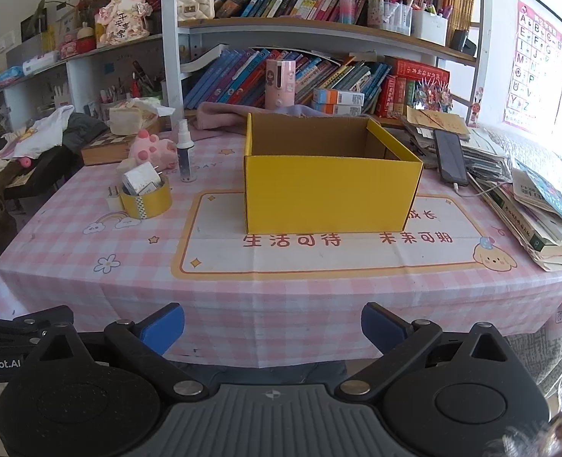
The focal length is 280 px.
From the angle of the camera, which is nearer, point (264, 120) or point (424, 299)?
point (424, 299)

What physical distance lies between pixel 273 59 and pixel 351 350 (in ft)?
2.541

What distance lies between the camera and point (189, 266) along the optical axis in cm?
34.5

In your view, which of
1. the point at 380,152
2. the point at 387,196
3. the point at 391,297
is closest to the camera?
the point at 391,297

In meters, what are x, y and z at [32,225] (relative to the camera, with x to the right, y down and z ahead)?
(-0.486, -0.012, 0.399)

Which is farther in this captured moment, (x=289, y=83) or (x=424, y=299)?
(x=289, y=83)

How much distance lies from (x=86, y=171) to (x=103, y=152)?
2.49 inches

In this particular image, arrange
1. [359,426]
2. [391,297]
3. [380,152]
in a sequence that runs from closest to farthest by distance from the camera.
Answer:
[359,426] → [391,297] → [380,152]

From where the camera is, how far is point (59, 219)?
0.414 metres

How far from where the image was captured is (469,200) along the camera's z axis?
1.729 feet

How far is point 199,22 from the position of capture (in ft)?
1.999

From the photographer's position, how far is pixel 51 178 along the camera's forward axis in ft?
1.959

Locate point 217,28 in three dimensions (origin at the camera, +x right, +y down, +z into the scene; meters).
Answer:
(-0.188, -0.620, 0.706)

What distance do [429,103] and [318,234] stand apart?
0.687 m

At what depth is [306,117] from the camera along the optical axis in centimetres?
51.1

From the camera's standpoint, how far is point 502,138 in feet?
2.914

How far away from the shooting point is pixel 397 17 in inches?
22.97

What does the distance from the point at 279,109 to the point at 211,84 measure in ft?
0.874

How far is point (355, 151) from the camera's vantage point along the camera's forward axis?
1.813ft

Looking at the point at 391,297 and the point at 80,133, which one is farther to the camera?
the point at 80,133

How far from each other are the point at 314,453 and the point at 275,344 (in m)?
0.359

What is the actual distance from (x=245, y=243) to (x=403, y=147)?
277mm

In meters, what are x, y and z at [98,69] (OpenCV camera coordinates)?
(-0.722, -0.650, 0.832)
